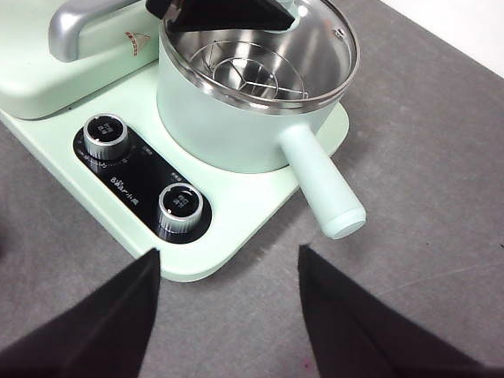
- How far past the fingertips, in the pointing direction, is the chrome handle in inches? Answer in JSON.
- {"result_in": 8.8}
- Which way and how far, on each of its three axes, should the hand travel to reach the lid near x=298, y=69 in inches? Answer in JSON. Positive means right and up and forward.
- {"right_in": 2.4, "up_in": 0.9, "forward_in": 10.1}
- State whether the chrome handle appears left or right of the gripper. Answer in JSON.
- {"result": "left"}
- Looking through the gripper camera, what's the vertical distance between the gripper's aim line and the chrome handle in inches? Answer in JSON. Positive means up.
- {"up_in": 2.8}
